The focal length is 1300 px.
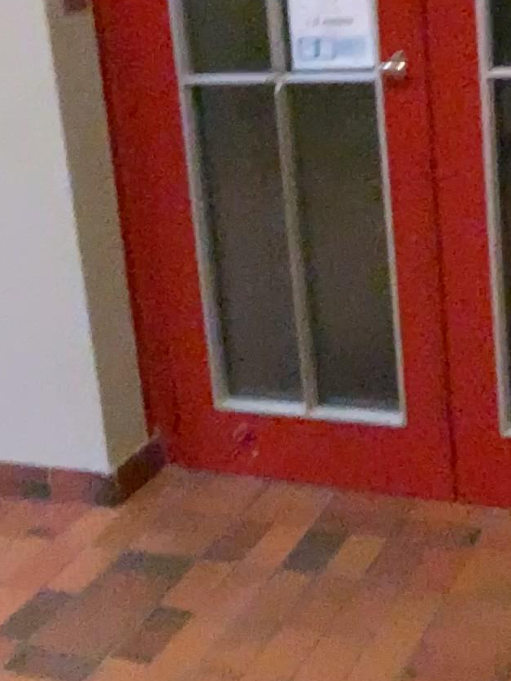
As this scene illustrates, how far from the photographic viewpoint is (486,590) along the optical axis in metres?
2.85

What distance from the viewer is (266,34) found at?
3.06m

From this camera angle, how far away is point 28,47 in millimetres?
3097

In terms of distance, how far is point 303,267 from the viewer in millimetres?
3252

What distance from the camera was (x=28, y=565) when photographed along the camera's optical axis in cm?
318

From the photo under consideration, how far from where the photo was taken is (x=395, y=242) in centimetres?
307

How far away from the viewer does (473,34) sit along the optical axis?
282 cm

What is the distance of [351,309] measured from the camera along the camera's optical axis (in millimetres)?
3244

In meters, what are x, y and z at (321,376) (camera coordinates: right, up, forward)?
(0.17, -0.09, 3.34)

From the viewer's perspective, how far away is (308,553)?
3.08 metres
